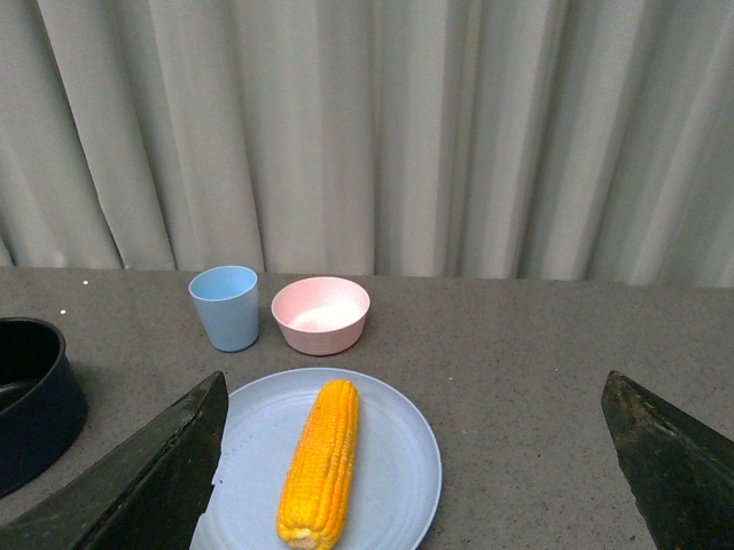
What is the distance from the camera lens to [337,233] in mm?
671

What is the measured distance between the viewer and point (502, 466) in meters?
0.407

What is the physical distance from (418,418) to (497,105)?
0.418 meters

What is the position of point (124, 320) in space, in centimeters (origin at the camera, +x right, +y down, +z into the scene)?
(-32.8, 5.4, 61.3)

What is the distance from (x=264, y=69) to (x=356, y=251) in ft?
0.918

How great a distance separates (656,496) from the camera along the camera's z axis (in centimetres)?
8.3

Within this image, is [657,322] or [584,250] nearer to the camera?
[657,322]

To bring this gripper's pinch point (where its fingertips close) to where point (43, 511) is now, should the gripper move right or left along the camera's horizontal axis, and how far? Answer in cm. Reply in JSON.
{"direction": "left", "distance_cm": 5.2}

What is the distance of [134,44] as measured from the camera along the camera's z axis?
1.872 feet

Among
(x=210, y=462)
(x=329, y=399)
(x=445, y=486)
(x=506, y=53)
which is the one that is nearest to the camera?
(x=210, y=462)

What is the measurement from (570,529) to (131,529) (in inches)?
15.09

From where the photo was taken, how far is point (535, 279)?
730 millimetres

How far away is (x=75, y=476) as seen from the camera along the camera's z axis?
1.336 feet

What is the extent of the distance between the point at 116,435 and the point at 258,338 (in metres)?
0.189

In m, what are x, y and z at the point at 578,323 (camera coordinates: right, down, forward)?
(0.277, 0.057, 0.597)

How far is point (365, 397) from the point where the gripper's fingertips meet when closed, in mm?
376

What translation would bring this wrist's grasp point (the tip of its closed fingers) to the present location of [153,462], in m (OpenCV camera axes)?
(-0.042, 0.006, -0.029)

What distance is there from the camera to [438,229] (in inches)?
26.46

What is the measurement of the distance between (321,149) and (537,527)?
1.576 feet

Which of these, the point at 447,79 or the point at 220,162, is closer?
the point at 447,79

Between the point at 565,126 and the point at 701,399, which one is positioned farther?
the point at 565,126

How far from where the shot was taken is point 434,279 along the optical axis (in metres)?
0.705

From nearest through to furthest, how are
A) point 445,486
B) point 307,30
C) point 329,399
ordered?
point 445,486, point 329,399, point 307,30

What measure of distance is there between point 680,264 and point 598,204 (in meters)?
0.170

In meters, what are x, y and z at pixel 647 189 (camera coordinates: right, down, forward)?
(0.391, -0.127, 0.632)

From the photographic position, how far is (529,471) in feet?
1.320

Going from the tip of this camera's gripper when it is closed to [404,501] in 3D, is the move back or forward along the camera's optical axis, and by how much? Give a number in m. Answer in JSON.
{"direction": "forward", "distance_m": 0.268}
